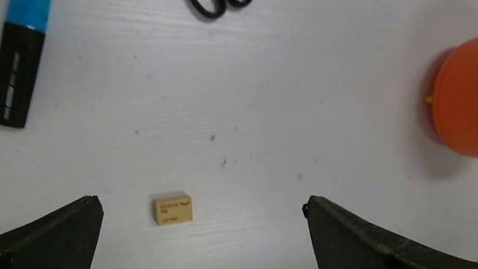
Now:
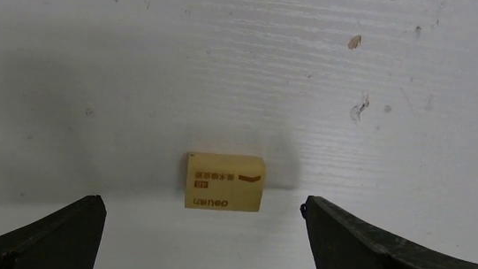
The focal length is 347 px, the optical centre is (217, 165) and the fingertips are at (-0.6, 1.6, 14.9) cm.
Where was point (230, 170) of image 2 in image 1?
[175, 201]
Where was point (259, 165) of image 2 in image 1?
[187, 197]
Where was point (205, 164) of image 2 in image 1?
[163, 201]
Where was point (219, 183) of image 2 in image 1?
[172, 208]
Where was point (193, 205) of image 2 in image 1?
[162, 223]
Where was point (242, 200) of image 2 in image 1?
[184, 215]
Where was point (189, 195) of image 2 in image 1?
[159, 218]
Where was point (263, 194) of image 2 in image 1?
[192, 210]
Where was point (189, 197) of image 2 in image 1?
[159, 219]
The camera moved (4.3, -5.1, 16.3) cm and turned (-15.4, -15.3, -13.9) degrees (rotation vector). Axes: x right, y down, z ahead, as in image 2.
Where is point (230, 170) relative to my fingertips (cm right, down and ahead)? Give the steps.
In image 1: (175, 201)
Lens distortion: small
With the camera's turn undone = (175, 201) rotated by (15.4, 15.3, 13.9) degrees = (272, 108)
Disparity in y = 108 - 170 = -62 px
Pixels from centre = 108 - 165 = -57 px
Depth = (focal length × move down - pixels from centre × move ahead) / disparity = (347 × (-5.1) - (-57) × 16.3) / (-62) = (-1769.7 - (-929.1)) / (-62) = -840.6 / (-62) = 13.6 cm
Right of the camera = (x - centre x) × depth / focal length = (230 - 217) × 13.6 / 347 = 0.5 cm
Down from the camera = (y - centre y) × depth / focal length = (170 - 165) × 13.6 / 347 = 0.2 cm
From the fingertips = (right, down, depth) - fingertips = (0.5, 0.2, 13.6) - (-0.6, 1.6, 14.9) = (1.1, -1.4, -1.3) cm
Between the fingers? no
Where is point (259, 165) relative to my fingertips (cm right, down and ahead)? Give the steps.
In image 1: (187, 197)
Lens distortion: small
With the camera's turn undone = (187, 197) rotated by (15.4, 15.3, 13.9) degrees = (285, 106)
Disparity in y = 106 - 165 = -59 px
Pixels from centre = 106 - 165 = -59 px
Depth = (focal length × move down - pixels from centre × move ahead) / disparity = (347 × (-5.1) - (-59) × 16.3) / (-59) = (-1769.7 - (-961.7)) / (-59) = -808 / (-59) = 13.7 cm
Right of the camera = (x - centre x) × depth / focal length = (259 - 217) × 13.7 / 347 = 1.7 cm
Down from the camera = (y - centre y) × depth / focal length = (165 - 165) × 13.7 / 347 = 0.0 cm
From the fingertips = (right, down, depth) - fingertips = (1.7, 0.0, 13.7) - (-0.6, 1.6, 14.9) = (2.3, -1.6, -1.2) cm
Between the fingers? no
